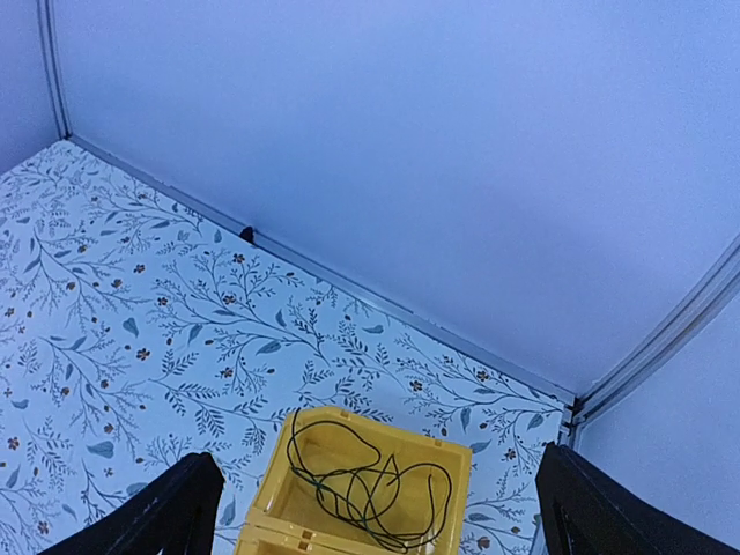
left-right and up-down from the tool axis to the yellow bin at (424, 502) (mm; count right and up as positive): (53, -272)
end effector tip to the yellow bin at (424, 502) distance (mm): 319
